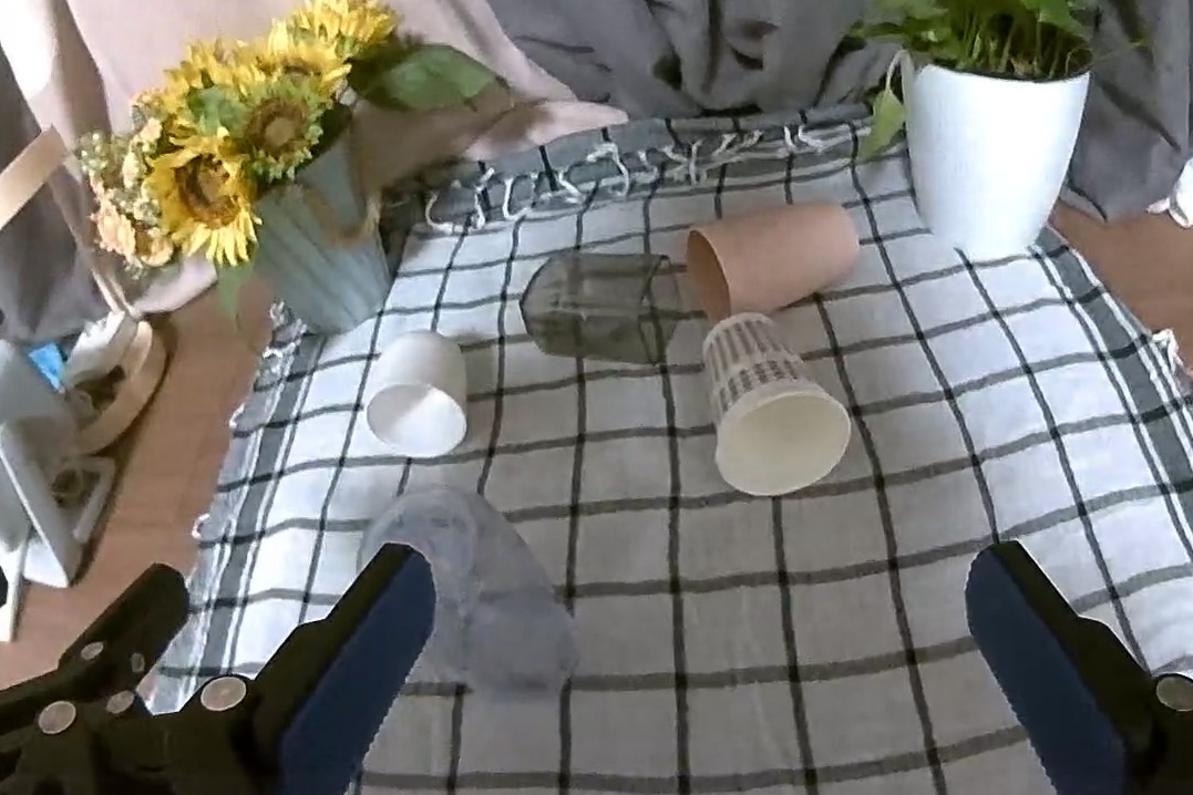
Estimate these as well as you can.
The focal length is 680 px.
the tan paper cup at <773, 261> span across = 0.07 metres
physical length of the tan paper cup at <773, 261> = 0.12 metres
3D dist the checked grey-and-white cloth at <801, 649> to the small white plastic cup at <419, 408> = 0.27 metres
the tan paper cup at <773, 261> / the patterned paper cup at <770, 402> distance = 0.13 metres
